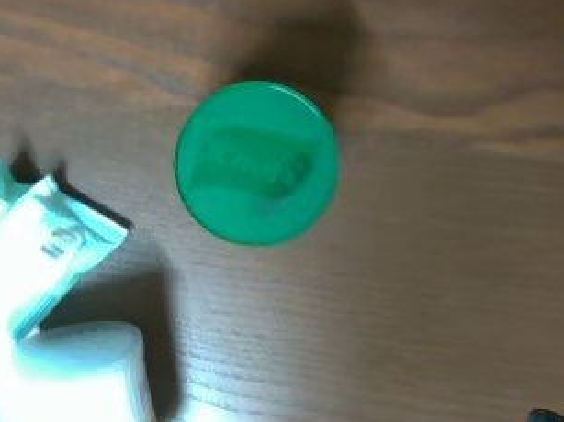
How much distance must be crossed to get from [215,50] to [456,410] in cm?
24.0

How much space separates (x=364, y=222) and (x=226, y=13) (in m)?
0.13

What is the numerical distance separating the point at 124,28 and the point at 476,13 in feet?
0.59

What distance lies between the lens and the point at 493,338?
1.121 feet

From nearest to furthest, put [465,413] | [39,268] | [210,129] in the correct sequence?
1. [210,129]
2. [39,268]
3. [465,413]

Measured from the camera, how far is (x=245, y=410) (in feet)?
1.11

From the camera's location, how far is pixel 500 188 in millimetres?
331

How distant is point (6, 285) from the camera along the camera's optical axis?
0.960 feet

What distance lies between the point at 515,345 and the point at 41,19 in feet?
1.02

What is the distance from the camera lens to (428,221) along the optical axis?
0.33 metres

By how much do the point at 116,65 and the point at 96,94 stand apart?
0.061 ft

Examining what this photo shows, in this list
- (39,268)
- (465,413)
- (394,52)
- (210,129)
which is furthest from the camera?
(465,413)

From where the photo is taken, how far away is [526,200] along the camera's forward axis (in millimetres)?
333

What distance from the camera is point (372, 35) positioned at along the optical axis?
0.32 m

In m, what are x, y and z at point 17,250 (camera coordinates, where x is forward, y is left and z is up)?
(0.290, 0.135, -0.020)

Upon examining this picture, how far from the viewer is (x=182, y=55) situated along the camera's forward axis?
0.31m

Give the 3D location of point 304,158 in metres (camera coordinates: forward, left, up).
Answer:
(0.224, -0.007, 0.019)

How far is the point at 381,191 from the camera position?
1.071ft

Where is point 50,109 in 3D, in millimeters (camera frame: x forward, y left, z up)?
(309, 124, 55)

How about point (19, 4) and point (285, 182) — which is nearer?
point (285, 182)

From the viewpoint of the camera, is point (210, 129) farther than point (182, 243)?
No

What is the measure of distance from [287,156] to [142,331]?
0.16 meters
